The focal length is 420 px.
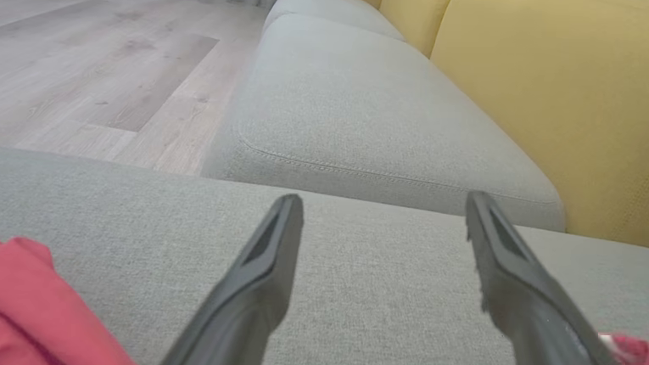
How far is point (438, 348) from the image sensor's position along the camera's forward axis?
25.3 cm

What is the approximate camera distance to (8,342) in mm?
181

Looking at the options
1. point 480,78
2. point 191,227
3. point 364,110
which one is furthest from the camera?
point 480,78

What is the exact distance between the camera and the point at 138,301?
0.251 m

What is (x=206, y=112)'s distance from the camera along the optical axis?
4.680ft

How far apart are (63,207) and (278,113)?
345 mm

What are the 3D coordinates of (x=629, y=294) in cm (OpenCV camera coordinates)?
(28.0, 10.5, 34.6)

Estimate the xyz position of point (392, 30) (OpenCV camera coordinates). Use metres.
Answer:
(0.298, -0.671, 1.782)

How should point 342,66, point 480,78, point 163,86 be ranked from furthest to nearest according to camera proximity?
point 163,86
point 480,78
point 342,66

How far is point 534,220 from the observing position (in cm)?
60.5

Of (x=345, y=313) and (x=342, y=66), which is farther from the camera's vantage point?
(x=342, y=66)

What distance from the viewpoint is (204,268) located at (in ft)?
0.932

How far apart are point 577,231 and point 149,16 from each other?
2.392 metres

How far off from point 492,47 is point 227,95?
0.971 metres

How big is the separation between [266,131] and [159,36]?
5.789ft

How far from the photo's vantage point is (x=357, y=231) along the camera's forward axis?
0.361 metres

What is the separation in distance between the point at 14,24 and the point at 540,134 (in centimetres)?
199.5

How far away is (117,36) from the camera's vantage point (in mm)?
1916

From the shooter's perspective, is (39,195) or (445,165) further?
(445,165)

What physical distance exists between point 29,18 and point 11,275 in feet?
6.944

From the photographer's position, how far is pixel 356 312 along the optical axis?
0.885 ft

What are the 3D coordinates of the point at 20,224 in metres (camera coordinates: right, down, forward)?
(-0.199, 0.027, 0.296)
